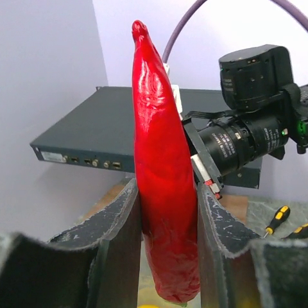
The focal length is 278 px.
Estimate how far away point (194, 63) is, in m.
0.733
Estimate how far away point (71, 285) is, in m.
0.052
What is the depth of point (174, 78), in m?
0.774
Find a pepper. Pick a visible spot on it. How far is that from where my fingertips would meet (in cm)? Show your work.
Where the fingertips would meet: pixel (173, 188), depth ≈ 14.9 cm
Pepper: pixel (164, 161), depth ≈ 11.8 cm
Ahead = object depth - fingertip depth = 11.8 - 14.9 = -3.1 cm
Right of the fingertips ≈ -0.3 cm
Down from the fingertips ≈ -1.5 cm
Straight-line distance = sqrt(ahead^2 + right^2 + down^2) = sqrt((-3.1)^2 + (-0.3)^2 + (-1.5)^2) = 3.5 cm
